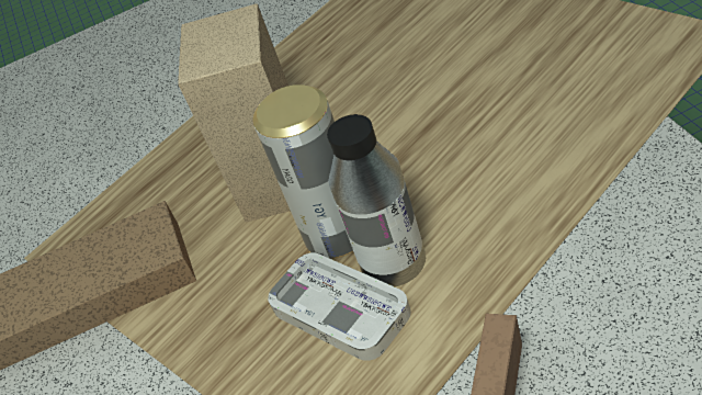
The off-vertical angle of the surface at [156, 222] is 90 deg.
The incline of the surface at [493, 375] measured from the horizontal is 0 deg.
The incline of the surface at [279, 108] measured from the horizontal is 0 deg.
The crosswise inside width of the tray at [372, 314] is 4 centimetres.
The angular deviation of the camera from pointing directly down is 46 deg.
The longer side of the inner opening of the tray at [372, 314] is 9 centimetres.
